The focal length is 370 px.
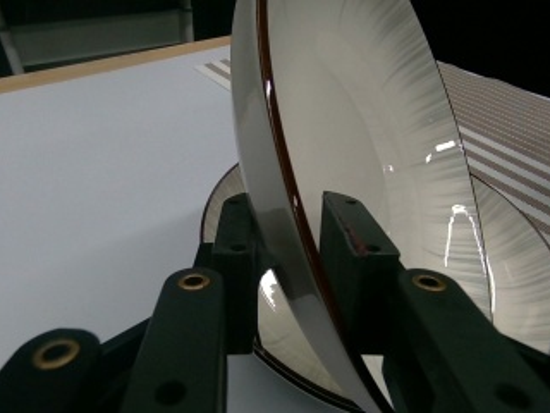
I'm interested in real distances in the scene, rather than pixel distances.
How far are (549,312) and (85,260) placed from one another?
0.243 meters

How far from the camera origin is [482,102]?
1.417 ft

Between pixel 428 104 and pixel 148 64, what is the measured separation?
360mm

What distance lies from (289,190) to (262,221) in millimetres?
15

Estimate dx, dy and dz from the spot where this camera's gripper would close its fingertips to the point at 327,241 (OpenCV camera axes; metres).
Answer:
(0.010, 0.001, -0.020)

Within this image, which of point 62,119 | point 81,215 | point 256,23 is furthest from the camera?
point 62,119

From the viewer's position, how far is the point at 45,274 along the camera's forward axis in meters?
0.206

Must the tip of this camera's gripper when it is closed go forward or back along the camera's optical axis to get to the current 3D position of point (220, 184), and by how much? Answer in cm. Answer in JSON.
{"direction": "forward", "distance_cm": 9.7}

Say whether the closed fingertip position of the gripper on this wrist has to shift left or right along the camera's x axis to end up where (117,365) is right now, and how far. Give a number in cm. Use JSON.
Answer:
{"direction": "left", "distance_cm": 2.9}

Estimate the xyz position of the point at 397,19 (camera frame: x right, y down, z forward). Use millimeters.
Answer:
(58, -89, 181)

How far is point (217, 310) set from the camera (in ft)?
0.206

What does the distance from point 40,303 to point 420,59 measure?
0.237 m

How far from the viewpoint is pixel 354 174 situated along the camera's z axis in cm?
17.3

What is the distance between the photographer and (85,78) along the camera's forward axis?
0.404m

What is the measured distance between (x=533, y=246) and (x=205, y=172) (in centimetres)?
21.6

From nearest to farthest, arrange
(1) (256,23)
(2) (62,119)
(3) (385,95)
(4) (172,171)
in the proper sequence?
(1) (256,23) < (3) (385,95) < (4) (172,171) < (2) (62,119)

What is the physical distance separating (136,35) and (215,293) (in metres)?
1.793

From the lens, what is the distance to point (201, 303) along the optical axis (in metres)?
0.065

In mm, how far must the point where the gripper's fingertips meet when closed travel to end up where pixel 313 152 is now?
42

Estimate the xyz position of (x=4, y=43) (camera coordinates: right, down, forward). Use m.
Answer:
(-0.994, -0.597, 1.302)

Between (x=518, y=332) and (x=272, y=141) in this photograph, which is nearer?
(x=272, y=141)

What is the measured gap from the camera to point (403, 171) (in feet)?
0.664

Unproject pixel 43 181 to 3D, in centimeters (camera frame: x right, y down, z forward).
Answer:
(-17.1, -1.8, 26.6)

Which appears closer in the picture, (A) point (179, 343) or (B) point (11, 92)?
(A) point (179, 343)

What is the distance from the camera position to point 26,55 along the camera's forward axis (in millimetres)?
1371

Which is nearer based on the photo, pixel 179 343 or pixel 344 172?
pixel 179 343

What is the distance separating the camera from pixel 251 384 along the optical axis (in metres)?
0.173
